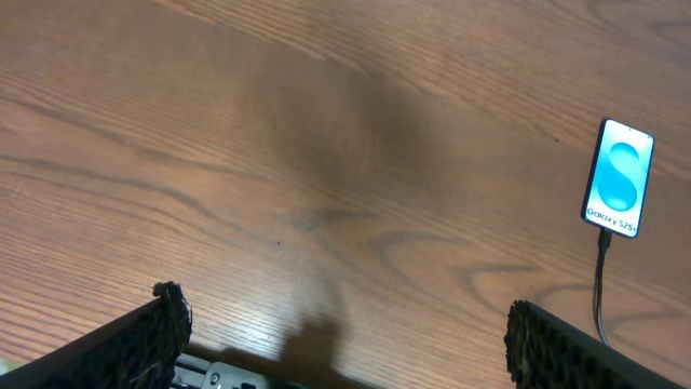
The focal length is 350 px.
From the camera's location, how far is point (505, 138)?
1.555ft

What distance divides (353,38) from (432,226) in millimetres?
279

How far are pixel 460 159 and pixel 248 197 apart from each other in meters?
0.274

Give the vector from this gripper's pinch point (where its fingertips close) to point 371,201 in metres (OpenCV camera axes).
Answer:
(0.031, -0.026, 0.341)

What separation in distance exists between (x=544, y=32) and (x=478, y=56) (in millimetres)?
119

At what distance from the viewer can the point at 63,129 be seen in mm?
420

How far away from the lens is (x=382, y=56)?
1.589 ft

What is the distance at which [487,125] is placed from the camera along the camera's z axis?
476mm

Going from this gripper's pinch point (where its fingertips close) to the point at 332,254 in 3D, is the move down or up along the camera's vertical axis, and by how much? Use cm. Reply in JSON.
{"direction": "down", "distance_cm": 3.7}

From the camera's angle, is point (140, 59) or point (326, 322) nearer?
point (326, 322)

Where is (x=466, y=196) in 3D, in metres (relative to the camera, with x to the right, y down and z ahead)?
(0.153, 0.001, 0.450)

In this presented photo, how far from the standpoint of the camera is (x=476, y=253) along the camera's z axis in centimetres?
43.4

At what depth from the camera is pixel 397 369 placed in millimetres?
397

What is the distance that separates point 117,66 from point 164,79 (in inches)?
2.46

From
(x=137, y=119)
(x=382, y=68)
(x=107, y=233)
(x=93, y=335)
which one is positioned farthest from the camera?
(x=382, y=68)

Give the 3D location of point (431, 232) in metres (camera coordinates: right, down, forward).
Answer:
(0.103, 0.047, 0.434)

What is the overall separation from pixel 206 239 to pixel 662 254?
0.582 m

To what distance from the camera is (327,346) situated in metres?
0.395

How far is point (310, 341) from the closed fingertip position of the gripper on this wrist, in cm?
33.0

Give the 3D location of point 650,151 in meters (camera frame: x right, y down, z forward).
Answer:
(0.422, -0.060, 0.483)

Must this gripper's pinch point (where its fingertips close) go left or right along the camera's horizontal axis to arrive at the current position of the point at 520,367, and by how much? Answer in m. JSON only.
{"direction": "right", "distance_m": 0.047}

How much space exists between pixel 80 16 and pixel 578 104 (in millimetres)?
690

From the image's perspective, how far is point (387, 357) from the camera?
0.399 m

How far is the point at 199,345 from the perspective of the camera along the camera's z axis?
38.4 cm

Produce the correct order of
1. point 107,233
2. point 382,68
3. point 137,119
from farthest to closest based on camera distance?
point 382,68, point 137,119, point 107,233

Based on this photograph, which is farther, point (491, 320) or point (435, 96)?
point (435, 96)

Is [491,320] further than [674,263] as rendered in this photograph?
No
